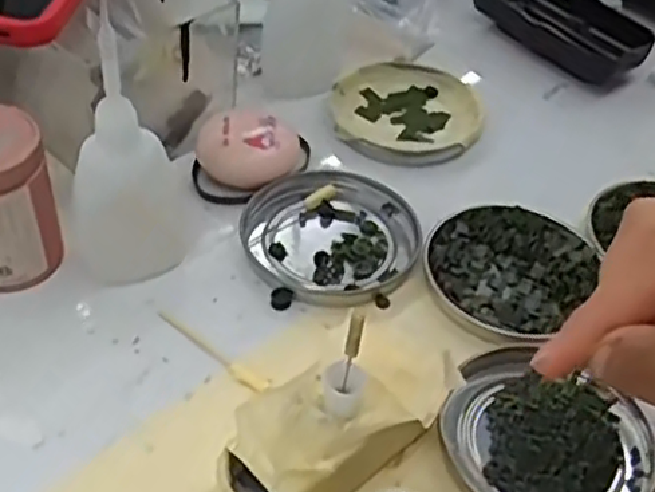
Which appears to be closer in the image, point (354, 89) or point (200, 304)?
point (200, 304)

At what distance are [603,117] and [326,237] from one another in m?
0.196

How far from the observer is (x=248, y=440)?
261mm

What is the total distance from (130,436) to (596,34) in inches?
14.79

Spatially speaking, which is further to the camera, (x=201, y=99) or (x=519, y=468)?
(x=201, y=99)

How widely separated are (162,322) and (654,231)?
0.197 metres

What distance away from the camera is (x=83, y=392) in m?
0.315

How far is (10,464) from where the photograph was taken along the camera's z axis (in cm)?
29.1

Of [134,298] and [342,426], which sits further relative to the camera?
[134,298]

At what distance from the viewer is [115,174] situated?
32.1 cm

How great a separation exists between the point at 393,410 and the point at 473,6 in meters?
0.338

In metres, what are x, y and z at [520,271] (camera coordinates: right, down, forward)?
(0.086, 0.011, 0.375)

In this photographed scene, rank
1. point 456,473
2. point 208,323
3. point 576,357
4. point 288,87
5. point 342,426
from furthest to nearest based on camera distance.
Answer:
1. point 288,87
2. point 208,323
3. point 456,473
4. point 342,426
5. point 576,357

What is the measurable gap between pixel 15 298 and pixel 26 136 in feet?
0.230

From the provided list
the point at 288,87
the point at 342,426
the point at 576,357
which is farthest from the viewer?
the point at 288,87

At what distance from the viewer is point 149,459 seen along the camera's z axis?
0.976 ft

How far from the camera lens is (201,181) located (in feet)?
1.316

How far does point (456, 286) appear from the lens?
36.3 centimetres

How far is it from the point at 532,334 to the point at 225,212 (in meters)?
0.149

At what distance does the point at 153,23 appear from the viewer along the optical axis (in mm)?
464

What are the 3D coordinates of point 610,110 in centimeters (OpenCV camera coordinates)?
(16.0, -7.6, 48.2)

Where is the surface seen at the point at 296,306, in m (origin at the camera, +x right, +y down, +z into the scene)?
(-0.013, 0.025, 0.353)

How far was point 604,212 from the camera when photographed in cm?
39.6
